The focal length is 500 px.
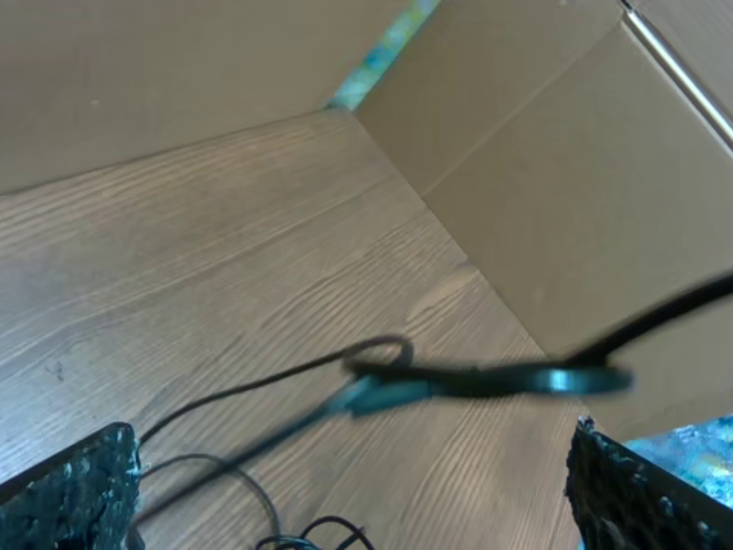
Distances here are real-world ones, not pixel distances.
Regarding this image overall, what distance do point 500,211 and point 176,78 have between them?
57.0cm

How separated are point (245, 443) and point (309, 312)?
19.5 cm

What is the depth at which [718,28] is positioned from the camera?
625 millimetres

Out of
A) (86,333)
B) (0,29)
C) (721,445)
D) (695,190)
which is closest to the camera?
(0,29)

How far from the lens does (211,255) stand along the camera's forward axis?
1.992 ft

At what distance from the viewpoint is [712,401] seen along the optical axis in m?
0.812

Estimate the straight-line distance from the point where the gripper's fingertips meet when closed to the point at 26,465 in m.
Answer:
0.431

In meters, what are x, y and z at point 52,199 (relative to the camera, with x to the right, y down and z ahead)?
(-0.335, -0.081, 0.522)

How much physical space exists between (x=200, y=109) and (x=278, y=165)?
163 millimetres

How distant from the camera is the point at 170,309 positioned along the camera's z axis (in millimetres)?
542

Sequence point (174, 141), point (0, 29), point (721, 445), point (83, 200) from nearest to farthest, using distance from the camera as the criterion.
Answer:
point (0, 29)
point (83, 200)
point (174, 141)
point (721, 445)

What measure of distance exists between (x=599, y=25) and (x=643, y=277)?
38.4 centimetres

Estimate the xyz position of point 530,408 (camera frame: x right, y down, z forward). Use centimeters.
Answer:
(27.5, 22.4, 83.4)

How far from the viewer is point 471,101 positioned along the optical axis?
832 millimetres

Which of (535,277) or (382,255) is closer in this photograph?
(382,255)

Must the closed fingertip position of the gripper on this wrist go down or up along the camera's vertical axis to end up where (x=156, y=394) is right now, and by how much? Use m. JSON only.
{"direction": "down", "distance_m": 0.085}

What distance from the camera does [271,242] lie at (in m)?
0.675

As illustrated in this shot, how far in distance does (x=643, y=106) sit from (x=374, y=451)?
600mm

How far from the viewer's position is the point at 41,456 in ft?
1.344

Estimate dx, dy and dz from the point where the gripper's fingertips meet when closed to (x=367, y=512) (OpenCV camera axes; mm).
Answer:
(3, 236, 467)

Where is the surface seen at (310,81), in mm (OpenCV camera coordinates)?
(-87, -302, 774)

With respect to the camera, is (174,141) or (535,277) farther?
(535,277)

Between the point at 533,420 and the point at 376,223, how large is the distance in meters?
0.418

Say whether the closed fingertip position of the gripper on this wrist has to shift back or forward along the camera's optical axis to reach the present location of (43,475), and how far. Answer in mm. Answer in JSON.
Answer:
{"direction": "back", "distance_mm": 27}

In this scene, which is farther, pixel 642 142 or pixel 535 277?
pixel 535 277

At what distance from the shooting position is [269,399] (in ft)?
1.837

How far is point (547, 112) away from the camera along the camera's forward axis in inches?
30.46
